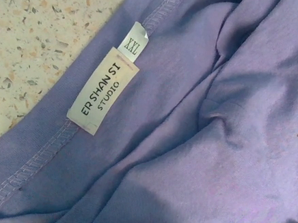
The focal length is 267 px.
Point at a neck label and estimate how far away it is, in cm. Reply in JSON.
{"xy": [104, 89], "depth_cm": 13.0}
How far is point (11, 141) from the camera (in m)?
0.12
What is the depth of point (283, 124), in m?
0.14
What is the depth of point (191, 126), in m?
0.14
